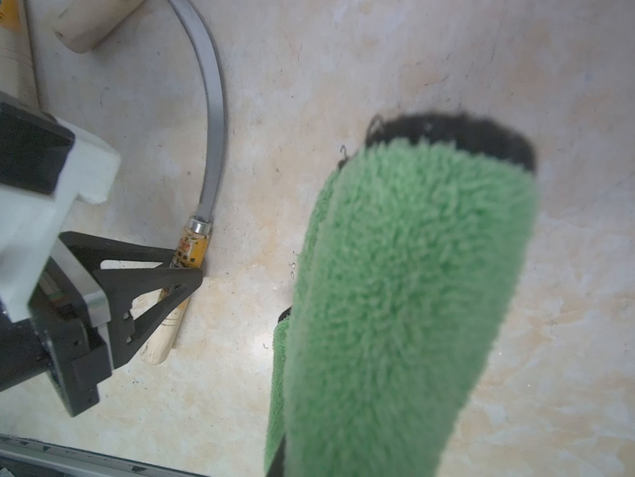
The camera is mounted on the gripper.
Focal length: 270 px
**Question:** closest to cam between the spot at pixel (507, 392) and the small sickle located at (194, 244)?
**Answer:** Pretty sure it's the spot at pixel (507, 392).

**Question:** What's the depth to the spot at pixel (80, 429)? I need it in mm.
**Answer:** About 338 millimeters from the camera.

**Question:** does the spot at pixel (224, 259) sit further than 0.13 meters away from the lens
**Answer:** yep

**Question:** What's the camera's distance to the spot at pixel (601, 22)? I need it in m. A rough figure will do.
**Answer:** 0.14 meters from the camera.

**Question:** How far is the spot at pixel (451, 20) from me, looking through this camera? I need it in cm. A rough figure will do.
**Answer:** The depth is 16 centimeters.

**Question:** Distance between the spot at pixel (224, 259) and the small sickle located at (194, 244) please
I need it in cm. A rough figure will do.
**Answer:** 3 centimeters or so.

